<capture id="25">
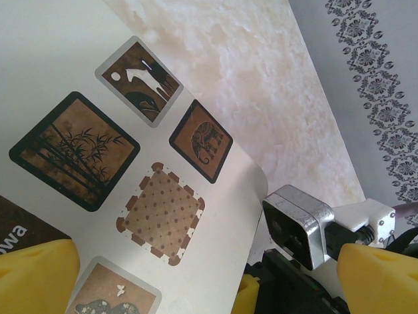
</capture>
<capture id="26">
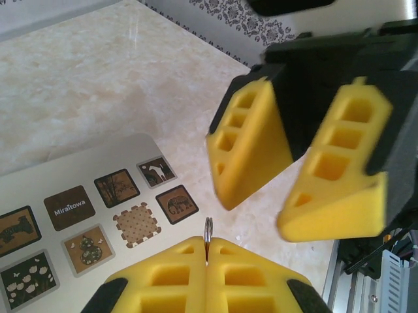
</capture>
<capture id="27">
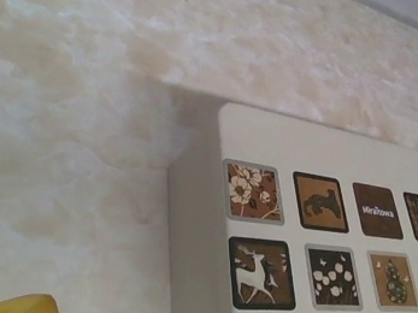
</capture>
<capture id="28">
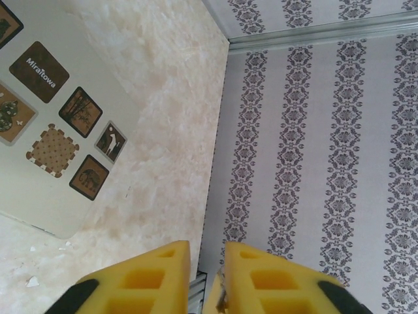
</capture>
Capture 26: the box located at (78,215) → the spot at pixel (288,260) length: 300 mm
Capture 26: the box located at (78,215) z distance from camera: 259 mm
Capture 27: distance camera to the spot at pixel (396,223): 327 mm
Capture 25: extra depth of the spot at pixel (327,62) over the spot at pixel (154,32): 290 mm
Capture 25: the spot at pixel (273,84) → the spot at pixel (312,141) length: 121 mm
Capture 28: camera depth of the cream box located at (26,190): 221 mm
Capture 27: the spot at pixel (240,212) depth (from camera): 270 mm
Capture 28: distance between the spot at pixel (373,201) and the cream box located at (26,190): 693 mm
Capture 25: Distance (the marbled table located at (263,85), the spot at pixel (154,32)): 176 mm
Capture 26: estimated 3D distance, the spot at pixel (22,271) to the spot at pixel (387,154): 276 mm
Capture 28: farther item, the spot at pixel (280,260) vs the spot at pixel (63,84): The spot at pixel (63,84)
